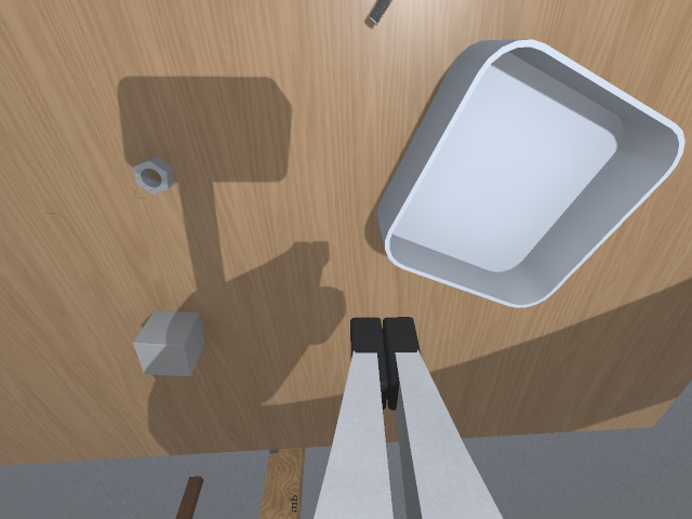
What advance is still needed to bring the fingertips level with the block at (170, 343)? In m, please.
The block at (170, 343) is 0.084 m ahead.
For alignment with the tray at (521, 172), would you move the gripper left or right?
The answer is right.
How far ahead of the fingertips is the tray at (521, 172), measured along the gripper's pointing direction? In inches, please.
The tray at (521, 172): 5.2 in.
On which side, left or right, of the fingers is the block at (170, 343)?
Left, as far as I can tell.
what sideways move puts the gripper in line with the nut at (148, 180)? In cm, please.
Best guess: 14.0 cm to the left.
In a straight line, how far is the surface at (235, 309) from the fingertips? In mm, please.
About 196 mm straight-line.
